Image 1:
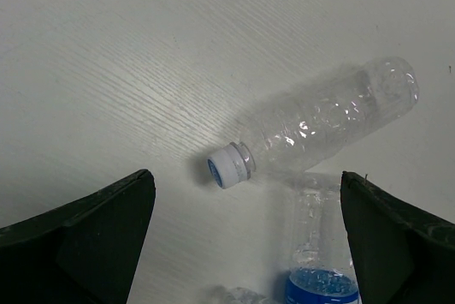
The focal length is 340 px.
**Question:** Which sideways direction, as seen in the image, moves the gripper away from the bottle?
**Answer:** left

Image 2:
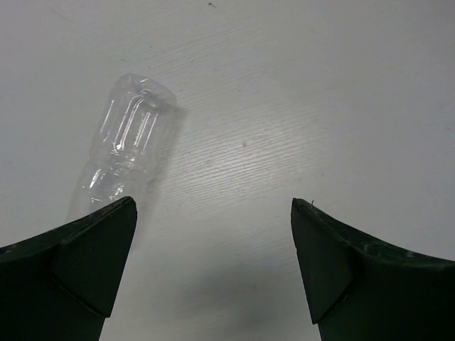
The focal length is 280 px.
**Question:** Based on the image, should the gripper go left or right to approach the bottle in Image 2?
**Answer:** left

